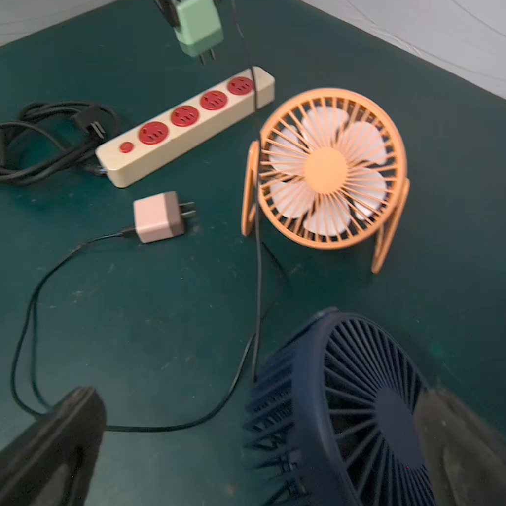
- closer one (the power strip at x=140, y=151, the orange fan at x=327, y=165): The orange fan.
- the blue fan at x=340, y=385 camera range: 177 mm.
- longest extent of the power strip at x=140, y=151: 222 mm.
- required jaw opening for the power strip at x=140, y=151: 56 mm.
